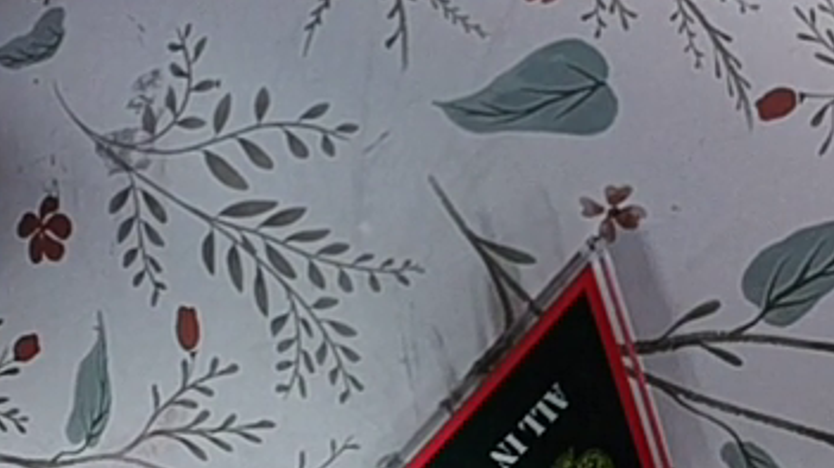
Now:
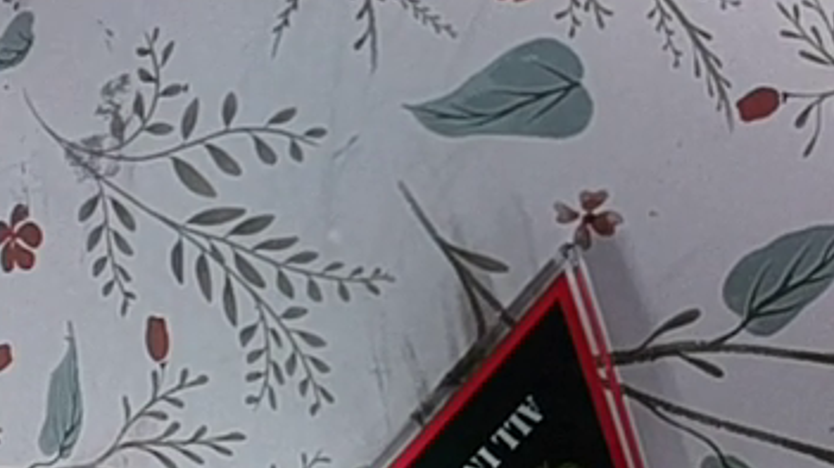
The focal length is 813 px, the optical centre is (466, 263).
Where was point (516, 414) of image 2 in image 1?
[543, 401]
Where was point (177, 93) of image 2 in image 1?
[209, 88]
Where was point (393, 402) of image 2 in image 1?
[422, 390]
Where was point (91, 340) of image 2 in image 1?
[120, 330]
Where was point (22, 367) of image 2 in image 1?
[50, 356]
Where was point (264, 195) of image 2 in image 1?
[296, 189]
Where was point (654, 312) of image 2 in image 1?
[676, 303]
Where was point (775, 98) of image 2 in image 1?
[793, 98]
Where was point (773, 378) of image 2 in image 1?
[790, 368]
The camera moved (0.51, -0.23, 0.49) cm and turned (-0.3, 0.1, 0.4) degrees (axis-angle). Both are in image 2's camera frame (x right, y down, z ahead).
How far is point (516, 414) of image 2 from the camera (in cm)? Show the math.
Same point in image 1: (543, 401)
Lens distortion: small
With the camera's turn undone = (543, 401) rotated by (0.3, -0.1, -0.4) degrees = (542, 396)
Parallax in x = 542 - 516 = 26 px
Pixels from centre = 542 - 466 = 76 px
Depth = (focal length · move right - pixels from centre · move ahead) / parallax = (813 · 0.51 - 76 · 0.49) / 26 = (414.63 - 37.24) / 26 = 377.39 / 26 = 14.5 cm
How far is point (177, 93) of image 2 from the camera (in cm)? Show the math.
Same point in image 1: (209, 88)
Lens distortion: too large to triangulate
Depth ≈ 16.5 cm
